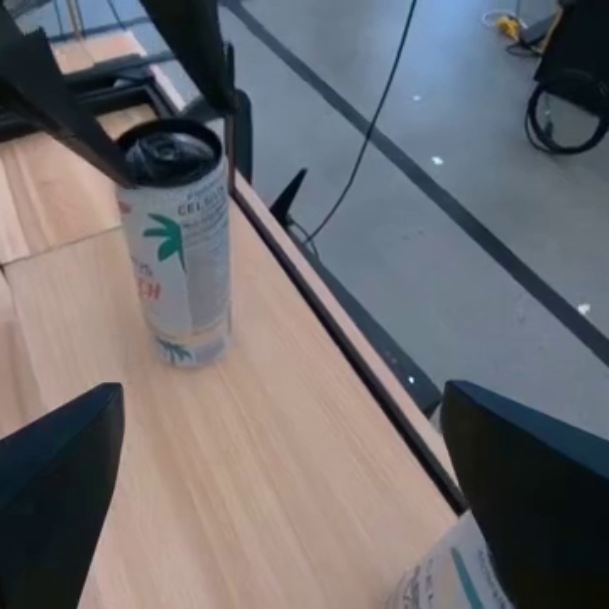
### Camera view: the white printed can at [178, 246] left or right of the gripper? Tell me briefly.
Left, no doubt.

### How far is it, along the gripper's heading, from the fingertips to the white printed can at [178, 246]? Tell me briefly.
I'd say 17.5 centimetres.

